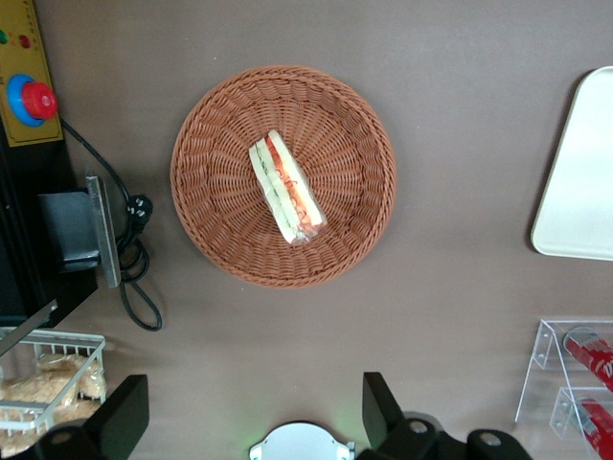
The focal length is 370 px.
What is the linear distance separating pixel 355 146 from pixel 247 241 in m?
0.207

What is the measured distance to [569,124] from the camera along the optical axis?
504 millimetres

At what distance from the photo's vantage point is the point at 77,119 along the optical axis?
1.656ft

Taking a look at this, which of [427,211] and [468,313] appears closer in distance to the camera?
[427,211]

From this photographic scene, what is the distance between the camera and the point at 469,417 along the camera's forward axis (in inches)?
26.62

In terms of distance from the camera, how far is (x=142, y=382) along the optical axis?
0.447 feet

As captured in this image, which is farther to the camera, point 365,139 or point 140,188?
point 140,188

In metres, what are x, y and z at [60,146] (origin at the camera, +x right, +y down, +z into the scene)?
(-0.336, -0.120, 0.499)

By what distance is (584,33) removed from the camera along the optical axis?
1.550 feet

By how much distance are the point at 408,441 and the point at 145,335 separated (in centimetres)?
61.2

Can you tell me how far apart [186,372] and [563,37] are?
0.750 meters

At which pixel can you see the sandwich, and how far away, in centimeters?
[285,187], 44.5 centimeters

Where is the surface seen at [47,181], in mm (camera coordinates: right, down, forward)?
(-337, -68, 475)

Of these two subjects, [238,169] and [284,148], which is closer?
[284,148]

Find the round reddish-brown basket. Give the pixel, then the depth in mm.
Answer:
(221, 115), 483 mm

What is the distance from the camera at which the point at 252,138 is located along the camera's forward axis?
502 millimetres

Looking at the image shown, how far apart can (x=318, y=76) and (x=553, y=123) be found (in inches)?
13.14

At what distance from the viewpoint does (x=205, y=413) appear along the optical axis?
67.4 cm

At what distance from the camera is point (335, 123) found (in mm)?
501
